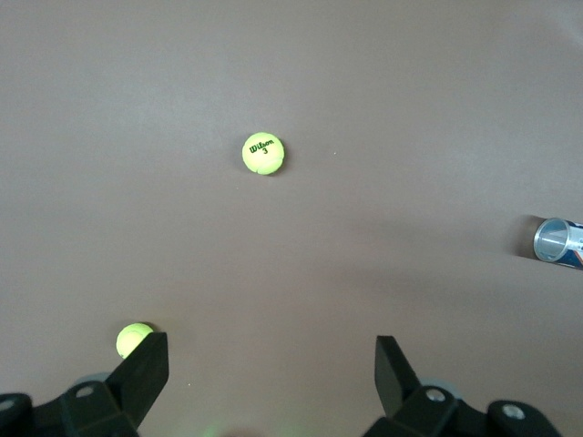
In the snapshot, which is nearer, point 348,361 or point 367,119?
point 367,119

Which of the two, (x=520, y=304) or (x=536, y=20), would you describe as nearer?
(x=536, y=20)

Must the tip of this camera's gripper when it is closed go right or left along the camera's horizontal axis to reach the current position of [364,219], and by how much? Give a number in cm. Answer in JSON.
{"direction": "right", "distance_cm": 13.8}

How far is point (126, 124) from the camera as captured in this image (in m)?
0.628

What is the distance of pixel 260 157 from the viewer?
1.881 ft

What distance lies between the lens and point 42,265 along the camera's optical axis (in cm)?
67.5

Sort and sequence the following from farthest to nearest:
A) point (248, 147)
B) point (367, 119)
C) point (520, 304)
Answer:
point (520, 304) → point (367, 119) → point (248, 147)

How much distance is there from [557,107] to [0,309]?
110.0 cm

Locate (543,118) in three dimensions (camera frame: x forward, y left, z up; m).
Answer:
(0.604, -0.430, 0.179)

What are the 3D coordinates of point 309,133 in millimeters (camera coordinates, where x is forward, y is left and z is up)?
(620, -26, 157)

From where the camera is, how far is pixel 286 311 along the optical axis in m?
0.674

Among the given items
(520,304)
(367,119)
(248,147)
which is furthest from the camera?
(520,304)

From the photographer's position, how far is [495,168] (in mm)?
620

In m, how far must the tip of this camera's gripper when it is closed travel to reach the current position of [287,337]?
0.542

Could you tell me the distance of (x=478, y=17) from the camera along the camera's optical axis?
582 millimetres

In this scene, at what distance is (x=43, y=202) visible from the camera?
2.152ft

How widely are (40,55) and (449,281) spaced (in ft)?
2.749

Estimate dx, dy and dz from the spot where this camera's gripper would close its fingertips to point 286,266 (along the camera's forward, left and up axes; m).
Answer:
(0.496, 0.004, -0.020)

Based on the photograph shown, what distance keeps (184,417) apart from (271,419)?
0.590ft

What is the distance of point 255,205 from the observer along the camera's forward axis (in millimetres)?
644

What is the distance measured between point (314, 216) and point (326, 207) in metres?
0.027

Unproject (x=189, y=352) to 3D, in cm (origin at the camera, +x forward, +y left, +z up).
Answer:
(69.5, 20.6, -25.8)

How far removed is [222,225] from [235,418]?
1.309 feet

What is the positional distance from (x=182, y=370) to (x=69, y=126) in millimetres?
508

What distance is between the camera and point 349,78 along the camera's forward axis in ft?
1.981

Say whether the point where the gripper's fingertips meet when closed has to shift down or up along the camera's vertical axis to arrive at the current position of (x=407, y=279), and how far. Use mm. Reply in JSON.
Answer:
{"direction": "down", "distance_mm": 43}

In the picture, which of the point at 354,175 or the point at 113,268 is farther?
the point at 113,268
